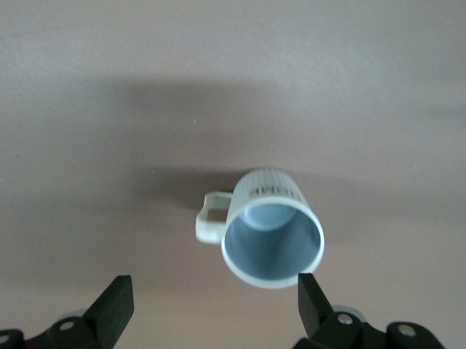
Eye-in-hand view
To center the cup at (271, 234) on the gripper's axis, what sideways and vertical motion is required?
Move the gripper 5.3 centimetres to the right and 2.4 centimetres down.
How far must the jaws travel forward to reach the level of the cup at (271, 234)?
The cup at (271, 234): 15.0 centimetres.
